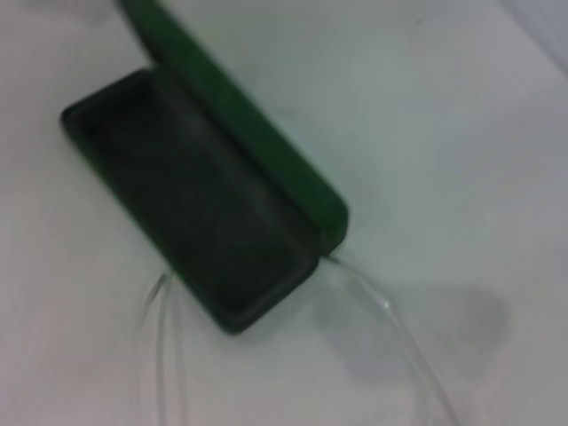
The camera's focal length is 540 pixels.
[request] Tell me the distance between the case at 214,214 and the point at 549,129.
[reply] 23.1 cm.
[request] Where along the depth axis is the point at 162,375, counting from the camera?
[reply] 25.5 cm.
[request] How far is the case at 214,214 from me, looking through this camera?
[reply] 28.5 cm.
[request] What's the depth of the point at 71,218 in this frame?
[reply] 28.3 cm.
